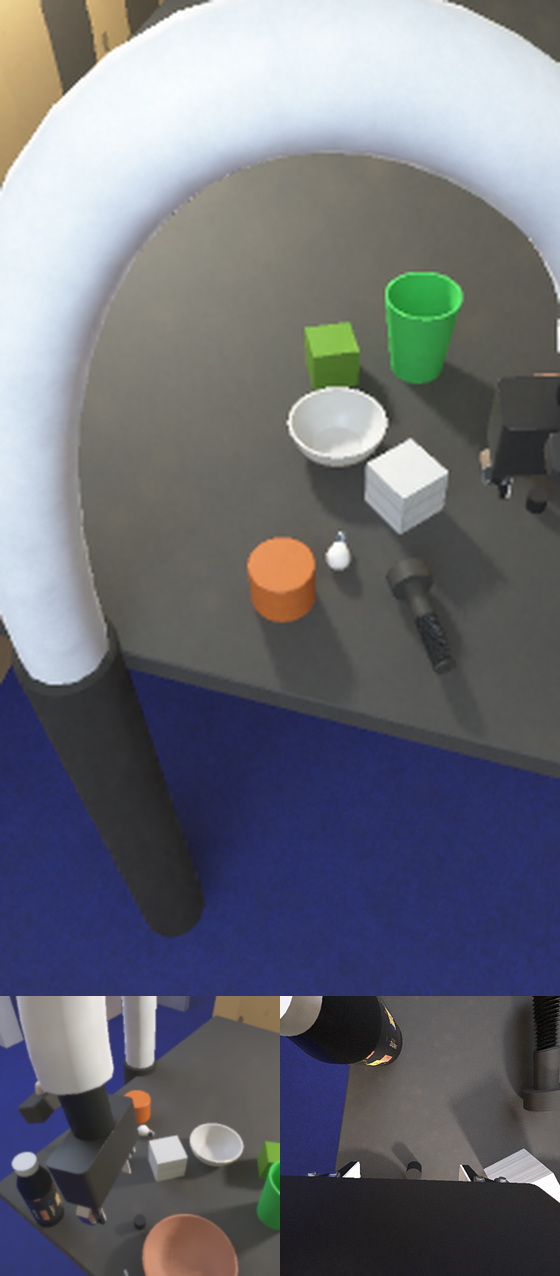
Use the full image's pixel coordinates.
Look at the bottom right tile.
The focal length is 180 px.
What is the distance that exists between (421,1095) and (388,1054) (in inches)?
2.59

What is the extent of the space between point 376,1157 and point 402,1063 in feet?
0.391

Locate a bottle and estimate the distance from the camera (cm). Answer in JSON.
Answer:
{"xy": [332, 1028], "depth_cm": 7.0}

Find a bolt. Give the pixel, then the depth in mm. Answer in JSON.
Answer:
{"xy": [546, 1061], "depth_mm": 154}

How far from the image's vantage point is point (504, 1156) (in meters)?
0.219

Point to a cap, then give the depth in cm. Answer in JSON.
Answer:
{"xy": [414, 1170], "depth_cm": 21.1}

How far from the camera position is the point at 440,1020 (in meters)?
0.170

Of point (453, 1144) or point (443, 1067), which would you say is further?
point (453, 1144)

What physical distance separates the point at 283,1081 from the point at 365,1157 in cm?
97.6

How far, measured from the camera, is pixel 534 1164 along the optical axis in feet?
0.605

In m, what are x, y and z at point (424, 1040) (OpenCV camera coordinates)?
(0.004, -0.096, 0.176)

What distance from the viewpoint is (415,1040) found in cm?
17.7

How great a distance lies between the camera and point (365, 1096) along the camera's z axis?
0.653ft

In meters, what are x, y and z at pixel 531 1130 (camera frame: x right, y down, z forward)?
(0.128, -0.006, 0.205)

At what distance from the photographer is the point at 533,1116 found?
0.199 meters

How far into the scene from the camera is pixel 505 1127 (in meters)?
0.205

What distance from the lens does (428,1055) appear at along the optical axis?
0.594 ft

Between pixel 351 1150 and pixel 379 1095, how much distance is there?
81 mm

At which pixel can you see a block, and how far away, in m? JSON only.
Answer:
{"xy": [527, 1173], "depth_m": 0.181}
